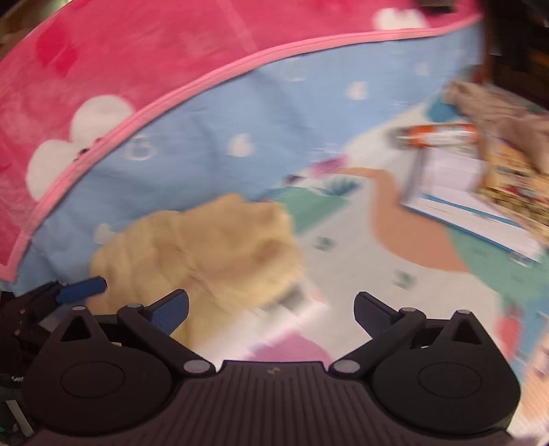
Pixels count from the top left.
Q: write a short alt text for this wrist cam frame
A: A black gripper reaches over a printed surface toward a crumpled tan cloth, with patterned fabric behind it.
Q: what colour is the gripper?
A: The gripper is black.
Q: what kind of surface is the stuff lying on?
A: It's lying on a mostly white surface with colourful printed shapes.
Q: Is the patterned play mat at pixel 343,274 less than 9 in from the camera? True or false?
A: false
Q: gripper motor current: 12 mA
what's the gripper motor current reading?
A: 12 mA
